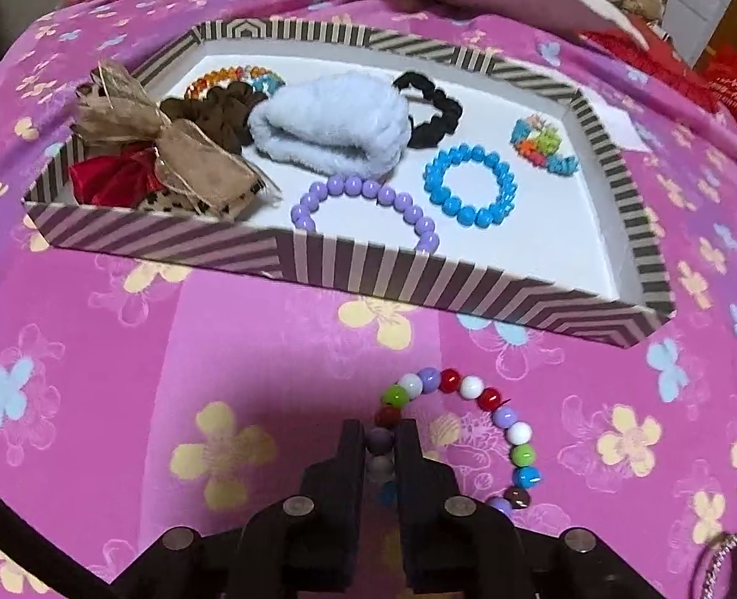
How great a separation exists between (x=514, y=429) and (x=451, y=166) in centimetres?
15.6

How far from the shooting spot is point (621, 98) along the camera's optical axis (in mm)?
383

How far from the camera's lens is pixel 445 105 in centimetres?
25.1

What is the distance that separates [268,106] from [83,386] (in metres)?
0.165

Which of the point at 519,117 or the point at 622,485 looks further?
the point at 519,117

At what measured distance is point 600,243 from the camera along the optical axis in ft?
0.690

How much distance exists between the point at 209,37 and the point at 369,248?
0.284m

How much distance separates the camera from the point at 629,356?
0.566 feet

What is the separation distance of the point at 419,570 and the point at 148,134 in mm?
204

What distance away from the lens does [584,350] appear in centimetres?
17.1

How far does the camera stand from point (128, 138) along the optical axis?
0.522 ft

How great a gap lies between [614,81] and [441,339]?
0.490 metres

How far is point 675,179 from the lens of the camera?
293mm

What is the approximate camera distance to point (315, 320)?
16.2 cm

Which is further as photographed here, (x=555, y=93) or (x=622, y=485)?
(x=555, y=93)

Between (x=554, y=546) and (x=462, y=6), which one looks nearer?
(x=554, y=546)

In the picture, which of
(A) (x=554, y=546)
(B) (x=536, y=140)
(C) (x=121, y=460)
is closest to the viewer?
(A) (x=554, y=546)

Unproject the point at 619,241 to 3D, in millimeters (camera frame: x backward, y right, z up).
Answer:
(-196, 149, 37)

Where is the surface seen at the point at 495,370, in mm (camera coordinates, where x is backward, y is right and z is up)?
(-160, 55, -30)

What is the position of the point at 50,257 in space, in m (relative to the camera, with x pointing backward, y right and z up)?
(-0.162, -0.176, 0.028)

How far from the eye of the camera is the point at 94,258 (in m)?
0.165

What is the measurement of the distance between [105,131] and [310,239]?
132 millimetres

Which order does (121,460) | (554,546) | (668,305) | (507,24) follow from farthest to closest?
(507,24)
(668,305)
(121,460)
(554,546)
